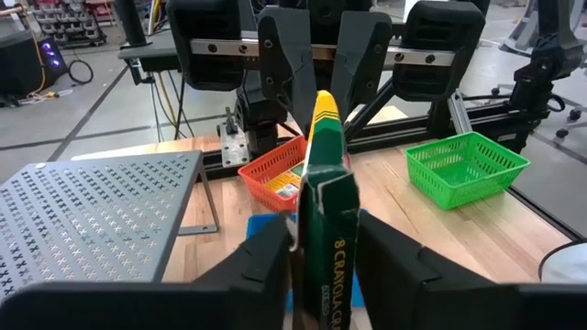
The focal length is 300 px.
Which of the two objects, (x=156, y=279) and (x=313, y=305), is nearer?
(x=313, y=305)

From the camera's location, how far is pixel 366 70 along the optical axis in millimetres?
180

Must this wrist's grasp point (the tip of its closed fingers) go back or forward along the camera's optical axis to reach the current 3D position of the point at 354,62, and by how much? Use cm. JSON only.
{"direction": "forward", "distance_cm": 4.9}

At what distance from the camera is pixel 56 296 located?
3.5 cm

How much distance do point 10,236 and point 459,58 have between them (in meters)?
0.390

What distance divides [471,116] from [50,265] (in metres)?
0.775

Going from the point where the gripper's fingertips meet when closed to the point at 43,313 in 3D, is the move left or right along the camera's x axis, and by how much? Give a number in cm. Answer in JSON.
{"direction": "left", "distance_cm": 4.1}

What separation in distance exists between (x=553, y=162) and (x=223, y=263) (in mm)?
2458

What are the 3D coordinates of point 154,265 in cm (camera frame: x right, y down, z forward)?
(-11.0, 7.6, 22.9)

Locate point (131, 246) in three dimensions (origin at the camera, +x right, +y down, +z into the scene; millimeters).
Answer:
(-138, 66, 248)

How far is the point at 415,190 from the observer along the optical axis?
1.609 ft

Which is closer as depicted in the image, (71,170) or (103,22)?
(71,170)

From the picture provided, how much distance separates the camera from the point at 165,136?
95.20 inches

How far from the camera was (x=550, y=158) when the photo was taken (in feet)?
6.311

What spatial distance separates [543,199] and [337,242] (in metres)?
2.056

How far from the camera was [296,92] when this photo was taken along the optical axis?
0.504ft

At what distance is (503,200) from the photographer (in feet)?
1.503

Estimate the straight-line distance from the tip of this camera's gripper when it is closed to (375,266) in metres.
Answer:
0.031

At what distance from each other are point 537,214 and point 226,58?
48.2 cm

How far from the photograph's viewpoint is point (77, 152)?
2327 millimetres

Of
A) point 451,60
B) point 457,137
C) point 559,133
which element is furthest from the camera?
point 559,133

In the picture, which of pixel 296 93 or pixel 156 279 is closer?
pixel 296 93

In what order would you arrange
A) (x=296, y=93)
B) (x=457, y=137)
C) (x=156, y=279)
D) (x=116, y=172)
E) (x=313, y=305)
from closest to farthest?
(x=313, y=305)
(x=296, y=93)
(x=156, y=279)
(x=116, y=172)
(x=457, y=137)

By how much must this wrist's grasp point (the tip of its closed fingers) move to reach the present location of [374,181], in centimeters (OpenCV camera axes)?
(12.6, 0.6, 40.5)

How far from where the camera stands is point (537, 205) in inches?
17.44

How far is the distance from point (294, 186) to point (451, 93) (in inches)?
12.19

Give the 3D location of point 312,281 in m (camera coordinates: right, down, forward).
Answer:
(0.004, 0.031, 0.080)
